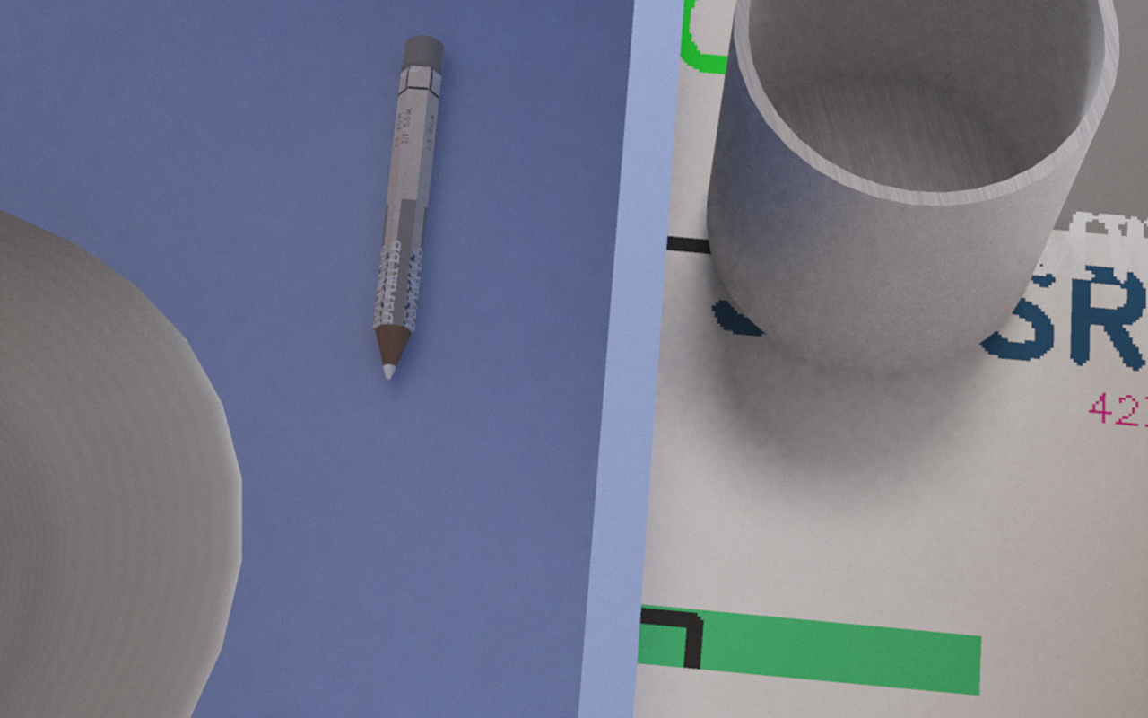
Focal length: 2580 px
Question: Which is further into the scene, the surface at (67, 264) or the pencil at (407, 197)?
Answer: The pencil at (407, 197)

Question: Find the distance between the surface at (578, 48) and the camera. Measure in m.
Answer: 0.635 m

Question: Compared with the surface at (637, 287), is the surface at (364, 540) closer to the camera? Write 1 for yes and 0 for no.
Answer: 0

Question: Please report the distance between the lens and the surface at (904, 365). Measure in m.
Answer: 0.603 m

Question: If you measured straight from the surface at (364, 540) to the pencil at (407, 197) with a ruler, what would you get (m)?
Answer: 0.083 m

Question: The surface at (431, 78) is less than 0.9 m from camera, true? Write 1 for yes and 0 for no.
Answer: 1

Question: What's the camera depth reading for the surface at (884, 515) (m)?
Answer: 0.594 m

